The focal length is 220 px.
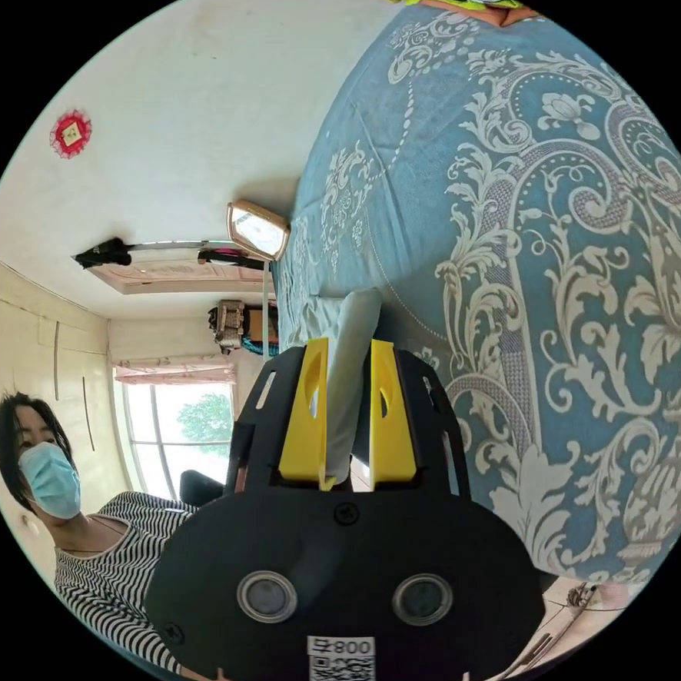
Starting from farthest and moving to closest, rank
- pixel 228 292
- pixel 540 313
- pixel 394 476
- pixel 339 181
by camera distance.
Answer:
1. pixel 228 292
2. pixel 339 181
3. pixel 540 313
4. pixel 394 476

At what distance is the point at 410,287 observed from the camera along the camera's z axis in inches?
9.50

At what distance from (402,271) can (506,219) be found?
0.14 meters

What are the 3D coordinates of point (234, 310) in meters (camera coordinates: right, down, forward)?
(-1.325, -0.387, 2.531)

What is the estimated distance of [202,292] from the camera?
216.0 cm

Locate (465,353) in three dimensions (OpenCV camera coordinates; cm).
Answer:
(10.8, 1.1, 16.9)

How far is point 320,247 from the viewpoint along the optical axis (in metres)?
0.57

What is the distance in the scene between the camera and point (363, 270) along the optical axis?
0.34 m

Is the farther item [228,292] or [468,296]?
[228,292]

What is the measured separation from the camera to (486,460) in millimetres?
133

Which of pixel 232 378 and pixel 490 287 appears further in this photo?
pixel 232 378

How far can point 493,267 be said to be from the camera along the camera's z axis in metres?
0.14

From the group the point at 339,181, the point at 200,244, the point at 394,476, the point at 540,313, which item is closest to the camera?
the point at 394,476

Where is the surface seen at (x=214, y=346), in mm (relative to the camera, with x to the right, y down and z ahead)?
(-2028, 77, 3147)

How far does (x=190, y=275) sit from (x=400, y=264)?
232.9cm

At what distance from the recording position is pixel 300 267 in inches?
31.43

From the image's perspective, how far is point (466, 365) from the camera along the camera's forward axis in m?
0.17

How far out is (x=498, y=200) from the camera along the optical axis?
129 millimetres

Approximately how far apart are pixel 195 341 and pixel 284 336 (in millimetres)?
2762

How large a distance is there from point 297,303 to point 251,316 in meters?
2.12

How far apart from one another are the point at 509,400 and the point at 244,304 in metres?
2.86

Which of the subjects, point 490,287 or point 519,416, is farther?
point 490,287

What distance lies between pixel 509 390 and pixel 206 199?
4.467ft
